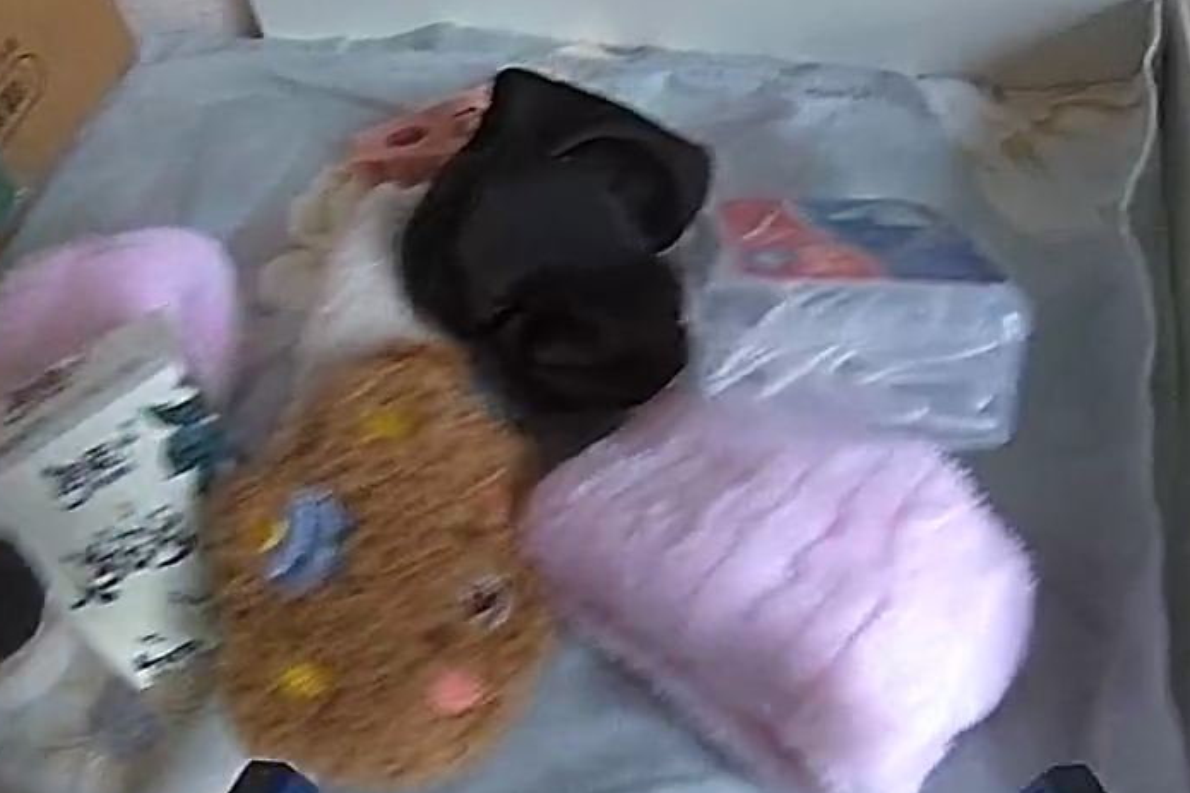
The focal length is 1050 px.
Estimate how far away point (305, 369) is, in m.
0.181
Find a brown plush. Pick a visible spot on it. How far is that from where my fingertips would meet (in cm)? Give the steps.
Where the fingertips would meet: pixel (666, 788), depth ~ 12.9 cm
Brown plush: pixel (380, 598), depth ~ 15.2 cm
Forward = object depth - fingertip depth = 15.2 - 12.9 = 2.3 cm
Right of the fingertips ~ -4.2 cm
Down from the fingertips ~ -2.2 cm
Total distance = sqrt(forward**2 + right**2 + down**2) = sqrt(2.3**2 + (-4.2)**2 + (-2.2)**2) = 5.3 cm
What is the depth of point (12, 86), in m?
0.248
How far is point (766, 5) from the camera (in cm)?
25.1
